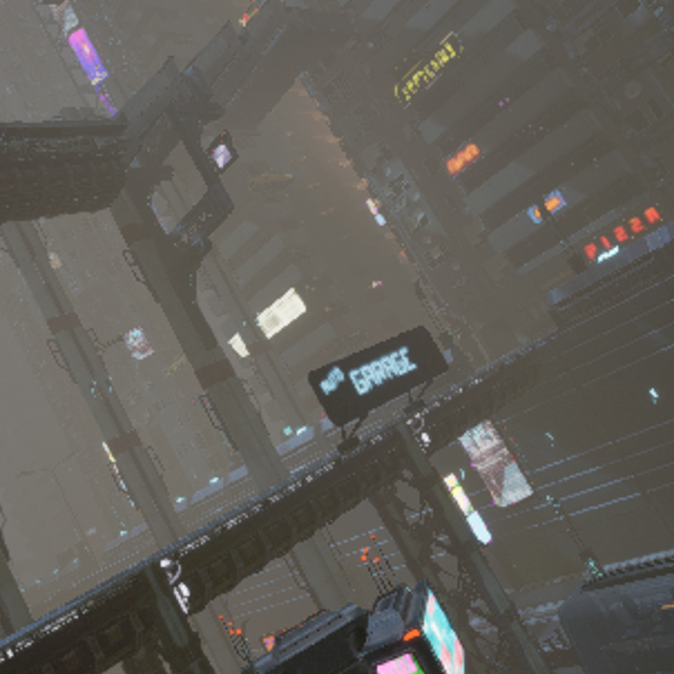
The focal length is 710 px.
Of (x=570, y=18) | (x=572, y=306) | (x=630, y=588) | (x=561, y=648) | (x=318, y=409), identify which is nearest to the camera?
(x=561, y=648)

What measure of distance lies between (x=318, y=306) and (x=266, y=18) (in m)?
23.8

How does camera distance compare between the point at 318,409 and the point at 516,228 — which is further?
the point at 318,409

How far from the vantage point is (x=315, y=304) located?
6280 centimetres

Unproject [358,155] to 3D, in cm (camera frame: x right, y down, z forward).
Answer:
(113, -1393, 5663)

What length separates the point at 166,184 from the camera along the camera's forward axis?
58025 mm

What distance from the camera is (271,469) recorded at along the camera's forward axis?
37560mm

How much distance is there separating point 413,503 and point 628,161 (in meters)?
24.3

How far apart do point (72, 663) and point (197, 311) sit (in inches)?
920

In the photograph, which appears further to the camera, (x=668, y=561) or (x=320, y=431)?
(x=320, y=431)

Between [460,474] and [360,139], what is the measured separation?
87.3ft

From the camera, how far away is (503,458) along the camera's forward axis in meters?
43.1

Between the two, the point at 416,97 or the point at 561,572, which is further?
the point at 416,97

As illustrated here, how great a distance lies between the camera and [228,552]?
69.6ft

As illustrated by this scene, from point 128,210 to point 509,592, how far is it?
3122cm

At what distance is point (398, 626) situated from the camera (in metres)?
12.6

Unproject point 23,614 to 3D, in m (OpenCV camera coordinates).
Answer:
(-12.10, 10.71, 25.47)

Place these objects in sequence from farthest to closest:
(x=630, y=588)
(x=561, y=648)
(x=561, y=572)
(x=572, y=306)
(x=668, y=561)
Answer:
(x=561, y=572) → (x=572, y=306) → (x=630, y=588) → (x=561, y=648) → (x=668, y=561)

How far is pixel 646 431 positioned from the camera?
37975 millimetres

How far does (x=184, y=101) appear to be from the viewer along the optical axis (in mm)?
38028

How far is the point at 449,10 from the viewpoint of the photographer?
48.8 m

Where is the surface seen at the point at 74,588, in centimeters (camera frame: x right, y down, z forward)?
(-2778, 2650, 7073)

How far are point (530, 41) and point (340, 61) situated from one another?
14.9m
